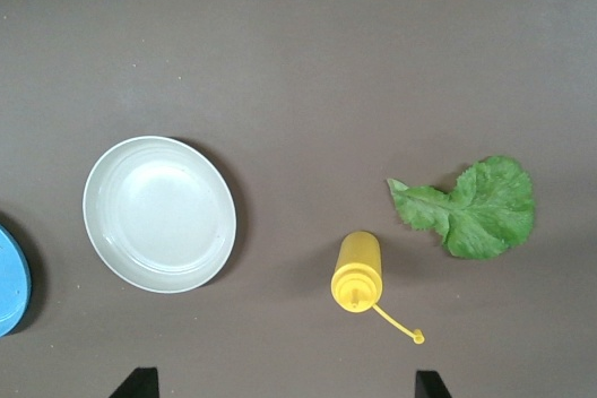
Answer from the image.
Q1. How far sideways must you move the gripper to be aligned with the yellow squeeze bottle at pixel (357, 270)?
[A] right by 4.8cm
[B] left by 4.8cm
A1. A

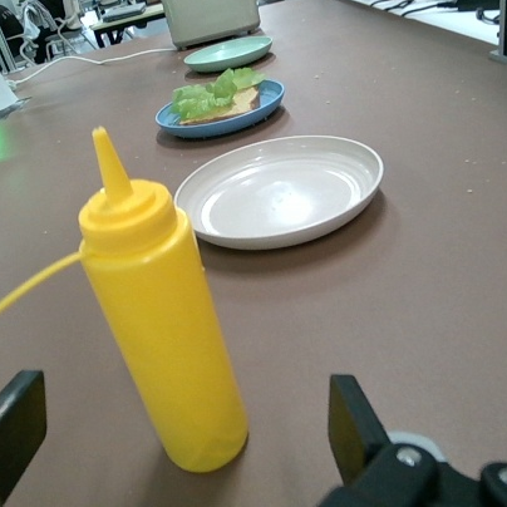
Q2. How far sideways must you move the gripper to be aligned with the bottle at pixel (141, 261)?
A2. left by 2.0cm

